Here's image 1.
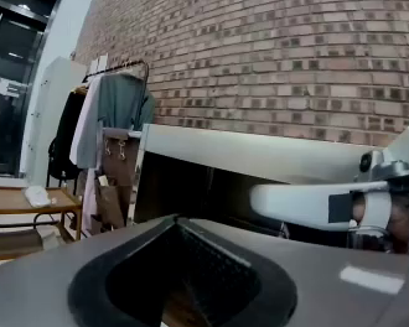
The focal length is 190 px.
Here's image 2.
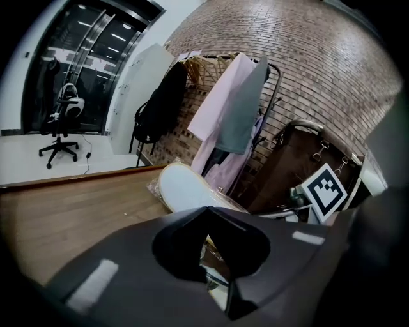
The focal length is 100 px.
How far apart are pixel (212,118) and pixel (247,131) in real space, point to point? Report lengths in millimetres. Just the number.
152
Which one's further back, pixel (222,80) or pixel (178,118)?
pixel (178,118)
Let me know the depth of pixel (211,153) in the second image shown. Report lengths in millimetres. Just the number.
566
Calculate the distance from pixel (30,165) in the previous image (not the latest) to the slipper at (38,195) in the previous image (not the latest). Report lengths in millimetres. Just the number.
1920
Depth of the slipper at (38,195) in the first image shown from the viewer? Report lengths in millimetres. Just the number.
683
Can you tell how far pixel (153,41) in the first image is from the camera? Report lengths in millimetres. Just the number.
1292
